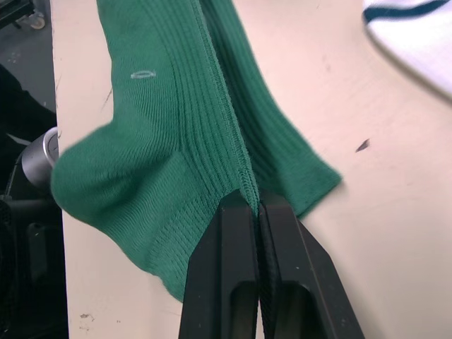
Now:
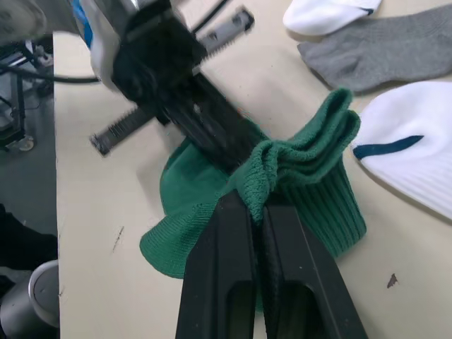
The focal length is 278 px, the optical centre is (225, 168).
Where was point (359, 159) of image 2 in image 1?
[365, 24]
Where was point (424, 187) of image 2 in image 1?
[428, 59]
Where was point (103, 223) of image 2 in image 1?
[98, 76]
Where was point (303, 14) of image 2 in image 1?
out of view
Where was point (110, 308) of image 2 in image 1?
hidden
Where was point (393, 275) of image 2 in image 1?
[367, 140]
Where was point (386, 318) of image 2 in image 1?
[347, 174]
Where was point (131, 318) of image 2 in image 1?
hidden
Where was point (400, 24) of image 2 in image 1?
out of view
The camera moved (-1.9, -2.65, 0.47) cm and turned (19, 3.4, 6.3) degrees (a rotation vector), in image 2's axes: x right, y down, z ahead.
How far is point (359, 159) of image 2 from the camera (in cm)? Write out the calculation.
Match in image 1: (365, 24)
Lens distortion: small
Without the rotation = (365, 24) rotated by (-19, -3.4, -6.3) degrees = (322, 118)
Parallax in y = 118 − 159 = -41 px
Pixels from centre = 118 − 168 = -50 px
Depth = (focal length × move down − pixels from centre × move ahead) ÷ parallax = (278 × (-2.65) − (-50) × 0.47) ÷ (-41) = (-736.7 − (-23.5)) ÷ (-41) = -713.2 ÷ (-41) = 17.4 cm
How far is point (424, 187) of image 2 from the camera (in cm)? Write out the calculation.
Match in image 1: (428, 59)
Lens distortion: too large to triangulate
Depth by eye ≈ 14.7 cm
